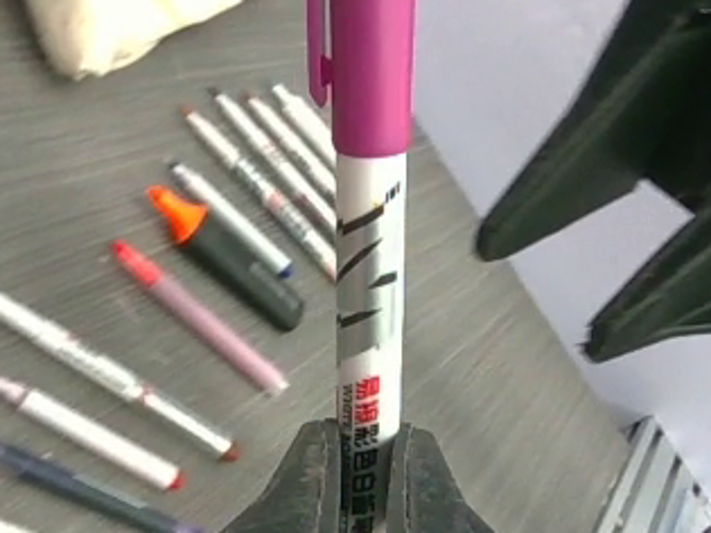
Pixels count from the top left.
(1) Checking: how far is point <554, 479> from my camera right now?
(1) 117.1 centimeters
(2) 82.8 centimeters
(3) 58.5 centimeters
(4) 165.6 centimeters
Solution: (3)
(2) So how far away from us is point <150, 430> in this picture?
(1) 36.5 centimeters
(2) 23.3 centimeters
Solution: (1)
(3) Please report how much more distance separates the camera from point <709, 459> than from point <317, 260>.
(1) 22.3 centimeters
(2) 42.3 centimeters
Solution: (1)
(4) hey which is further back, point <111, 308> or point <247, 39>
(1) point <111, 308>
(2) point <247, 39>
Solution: (2)
